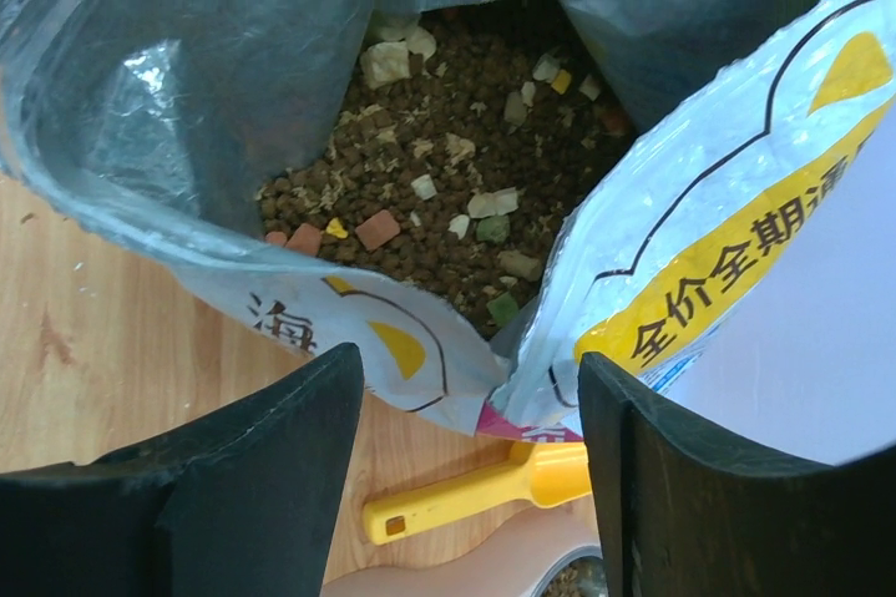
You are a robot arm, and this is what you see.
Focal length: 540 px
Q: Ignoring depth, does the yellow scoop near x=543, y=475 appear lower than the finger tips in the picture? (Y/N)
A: Y
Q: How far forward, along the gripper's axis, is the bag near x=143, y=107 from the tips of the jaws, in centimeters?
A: 5.4 cm
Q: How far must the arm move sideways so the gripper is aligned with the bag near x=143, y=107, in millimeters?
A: 92 mm to the left
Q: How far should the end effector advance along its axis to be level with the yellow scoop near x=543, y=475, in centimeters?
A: 7.0 cm
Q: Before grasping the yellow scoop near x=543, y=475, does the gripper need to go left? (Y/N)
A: N
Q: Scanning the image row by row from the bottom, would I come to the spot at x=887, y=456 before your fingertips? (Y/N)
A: Y
